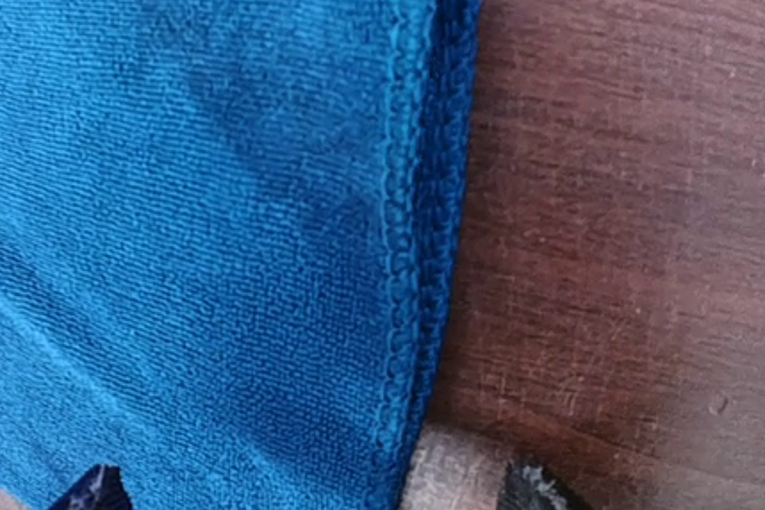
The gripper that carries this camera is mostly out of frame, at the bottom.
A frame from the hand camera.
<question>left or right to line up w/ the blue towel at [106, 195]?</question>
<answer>left</answer>
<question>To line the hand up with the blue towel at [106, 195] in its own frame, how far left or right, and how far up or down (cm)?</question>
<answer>left: 4.0, up: 3.8</answer>
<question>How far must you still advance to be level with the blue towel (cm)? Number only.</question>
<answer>3.8</answer>
